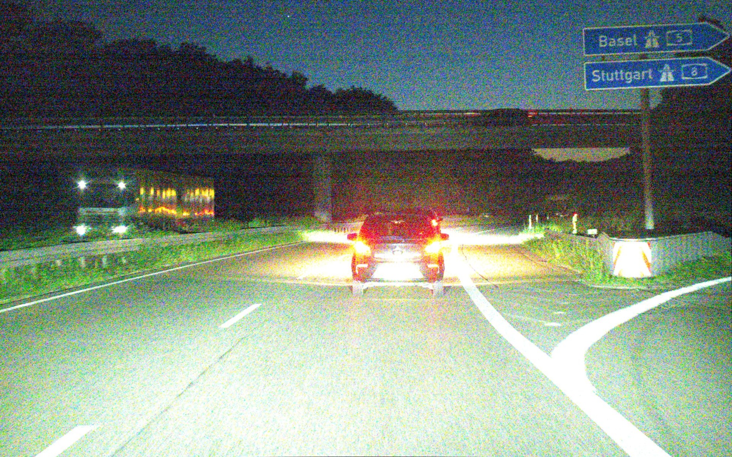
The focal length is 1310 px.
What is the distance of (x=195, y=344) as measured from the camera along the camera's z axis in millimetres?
14400

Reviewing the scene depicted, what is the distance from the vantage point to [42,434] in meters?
8.58

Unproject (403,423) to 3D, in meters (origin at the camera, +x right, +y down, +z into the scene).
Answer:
(0.28, 1.39, 9.18)

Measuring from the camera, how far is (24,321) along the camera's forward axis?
16.9 meters

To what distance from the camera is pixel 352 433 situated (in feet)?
29.0

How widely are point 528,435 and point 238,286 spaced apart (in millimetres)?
16587

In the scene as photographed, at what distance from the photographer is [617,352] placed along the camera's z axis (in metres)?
14.1

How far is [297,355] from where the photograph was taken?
13.4 meters

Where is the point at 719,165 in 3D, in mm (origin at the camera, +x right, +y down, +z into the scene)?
(14407, -2370, 52917)

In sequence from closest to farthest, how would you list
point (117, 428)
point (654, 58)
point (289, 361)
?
point (117, 428)
point (289, 361)
point (654, 58)

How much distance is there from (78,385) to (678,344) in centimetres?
736

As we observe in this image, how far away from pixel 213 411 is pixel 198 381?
182 centimetres

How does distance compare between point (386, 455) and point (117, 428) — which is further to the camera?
point (117, 428)

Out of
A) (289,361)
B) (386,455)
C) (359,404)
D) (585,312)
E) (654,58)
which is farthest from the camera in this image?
(654,58)

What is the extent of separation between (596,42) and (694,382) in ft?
75.0

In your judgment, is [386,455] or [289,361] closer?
[386,455]

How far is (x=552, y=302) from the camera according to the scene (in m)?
21.6

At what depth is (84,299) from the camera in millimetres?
21109

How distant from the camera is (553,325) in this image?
57.3 feet

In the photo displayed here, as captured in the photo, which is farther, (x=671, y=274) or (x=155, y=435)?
(x=671, y=274)

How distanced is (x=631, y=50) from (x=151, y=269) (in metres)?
13.4

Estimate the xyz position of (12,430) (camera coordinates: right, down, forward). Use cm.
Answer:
(-236, 138, 877)

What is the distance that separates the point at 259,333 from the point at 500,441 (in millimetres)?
7417
